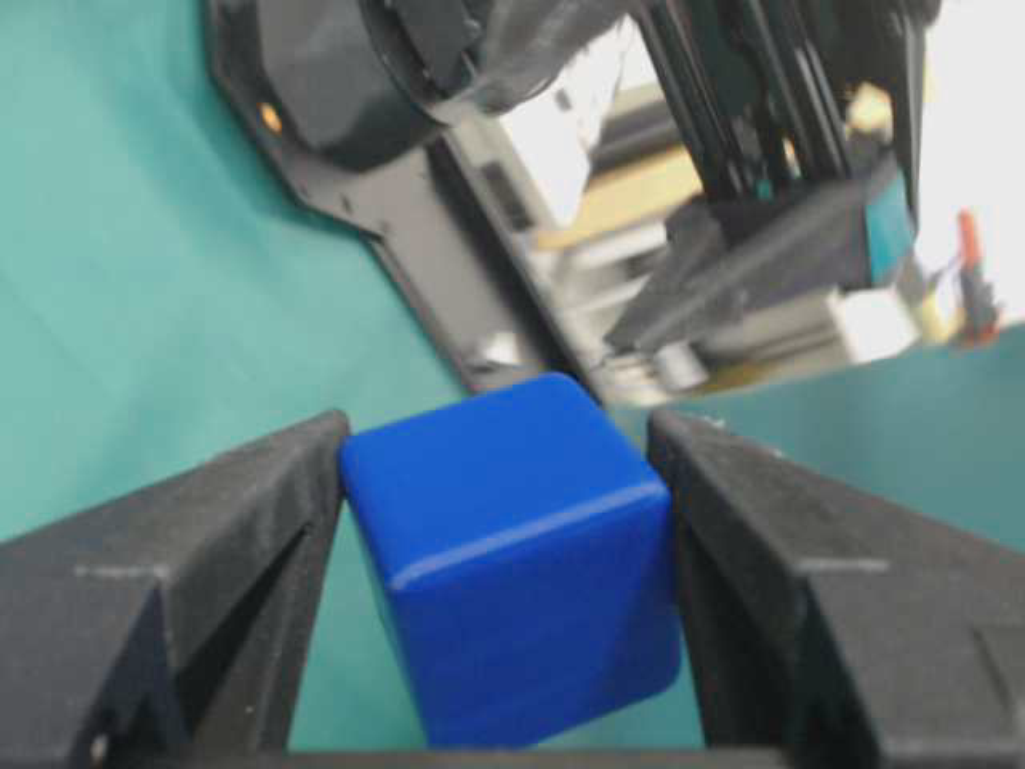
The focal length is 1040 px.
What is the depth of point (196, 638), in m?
0.10
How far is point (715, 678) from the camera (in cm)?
11.9
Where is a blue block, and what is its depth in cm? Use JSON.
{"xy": [514, 516], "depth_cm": 11.8}
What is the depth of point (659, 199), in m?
1.71
